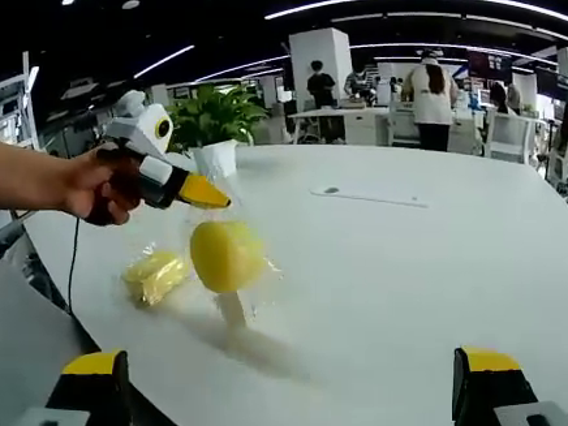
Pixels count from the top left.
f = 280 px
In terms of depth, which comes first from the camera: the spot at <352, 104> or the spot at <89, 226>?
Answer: spot at <89, 226>
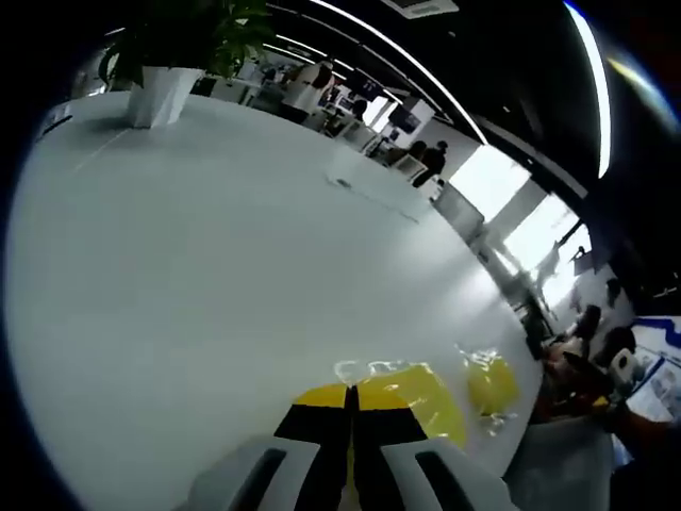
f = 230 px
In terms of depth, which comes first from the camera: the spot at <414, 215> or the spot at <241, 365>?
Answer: spot at <241, 365>
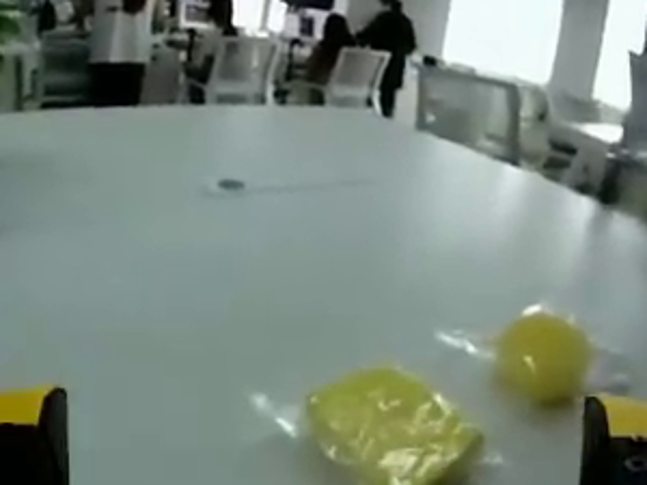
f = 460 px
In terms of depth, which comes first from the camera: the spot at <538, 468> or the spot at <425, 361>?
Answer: spot at <538, 468>
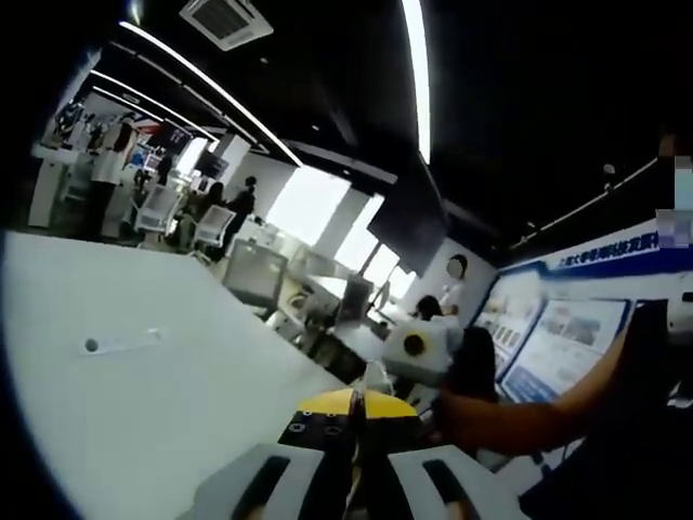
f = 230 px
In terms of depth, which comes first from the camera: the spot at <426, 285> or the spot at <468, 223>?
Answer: spot at <468, 223>
